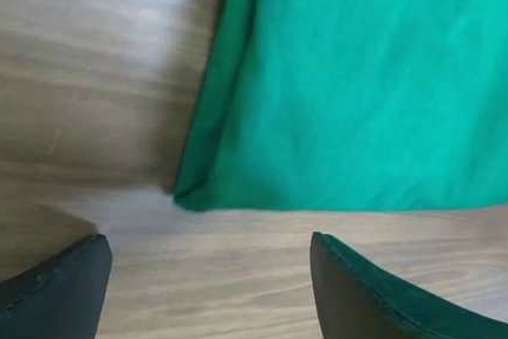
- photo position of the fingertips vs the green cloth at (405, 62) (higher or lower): lower
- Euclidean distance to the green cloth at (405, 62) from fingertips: 93 mm
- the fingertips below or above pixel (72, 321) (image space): above
